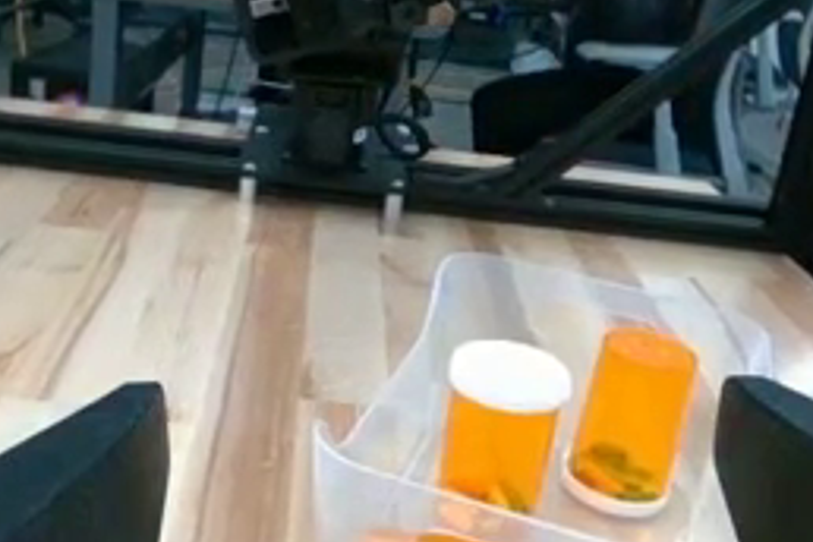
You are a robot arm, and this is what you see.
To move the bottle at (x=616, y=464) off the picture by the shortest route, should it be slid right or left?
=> right
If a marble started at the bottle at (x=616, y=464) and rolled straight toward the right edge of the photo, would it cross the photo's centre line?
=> no
